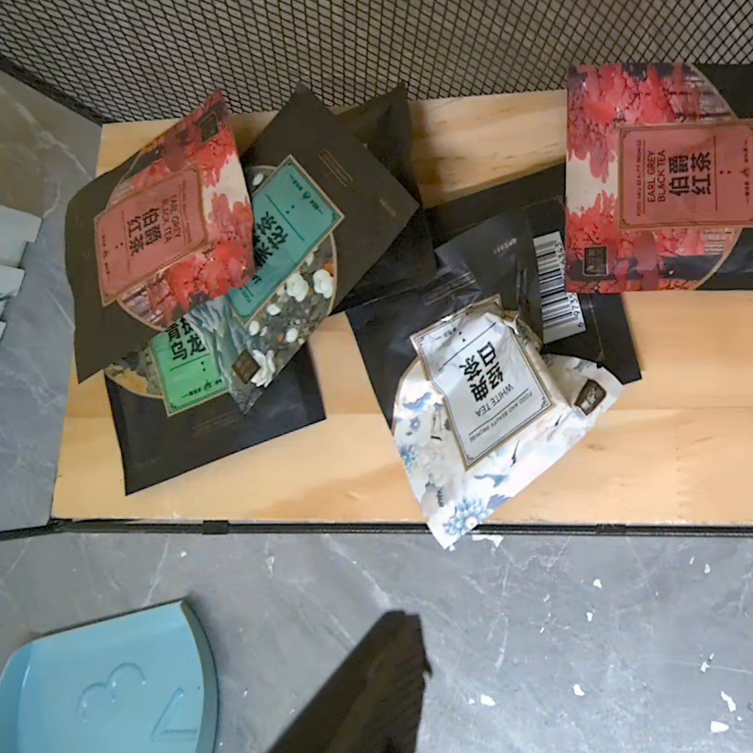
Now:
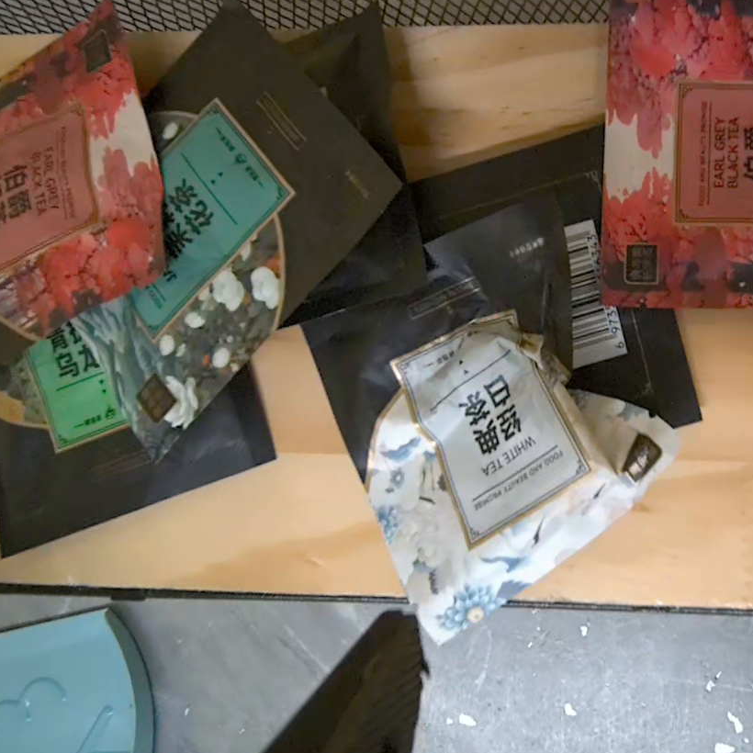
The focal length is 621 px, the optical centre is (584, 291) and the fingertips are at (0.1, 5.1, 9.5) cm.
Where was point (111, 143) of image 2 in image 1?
[217, 189]
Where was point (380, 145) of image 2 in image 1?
[404, 181]
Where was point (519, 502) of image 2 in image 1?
[501, 432]
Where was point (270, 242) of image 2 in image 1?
[326, 252]
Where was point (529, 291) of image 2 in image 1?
[508, 278]
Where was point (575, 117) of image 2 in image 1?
[546, 157]
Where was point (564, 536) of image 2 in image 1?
[534, 458]
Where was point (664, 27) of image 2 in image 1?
[606, 88]
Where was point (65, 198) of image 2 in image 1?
[185, 229]
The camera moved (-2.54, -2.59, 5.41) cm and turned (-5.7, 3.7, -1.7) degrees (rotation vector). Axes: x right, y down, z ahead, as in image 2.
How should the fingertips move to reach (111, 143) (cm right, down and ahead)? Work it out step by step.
Match in image 1: (217, 189)
Lens distortion: small
With the camera's turn undone = (217, 189) rotated by (5.7, -3.7, 1.7) degrees = (156, 106)
Parallax in x = 156 - 111 = 45 px
Pixels from centre = 156 - 584 = -428 px
Depth = (focal length * move right - pixels from centre * move ahead) / parallax = (621 * (-2.54) - (-428) * 5.41) / 45 = (-1577.34 - (-2315.48)) / 45 = 738.14 / 45 = 16.4 cm
Right of the camera: about -12.6 cm
Down from the camera: about -3.7 cm
From the fingertips = (right, down, depth) - fingertips = (-12.6, -3.7, 16.4) - (0.1, 5.1, 9.5) = (-12.7, -8.8, 6.9) cm
Is that point where the fingertips would close? no
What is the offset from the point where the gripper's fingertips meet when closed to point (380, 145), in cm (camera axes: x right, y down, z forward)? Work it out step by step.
Match in image 1: (404, 181)
Lens distortion: small
With the camera's turn undone = (404, 181) rotated by (5.7, -3.7, 1.7) degrees = (359, 107)
Parallax in y = 107 - 145 = -38 px
Pixels from centre = 107 - 291 = -184 px
Depth = (focal length * move down - pixels from centre * move ahead) / parallax = (621 * (-2.59) - (-184) * 5.41) / (-38) = (-1608.39 - (-995.44)) / (-38) = -612.95 / (-38) = 16.1 cm
Right of the camera: about -5.3 cm
Down from the camera: about -3.6 cm
From the fingertips = (right, down, depth) - fingertips = (-5.3, -3.6, 16.1) - (0.1, 5.1, 9.5) = (-5.4, -8.7, 6.6) cm
Is that point where the fingertips would close? no
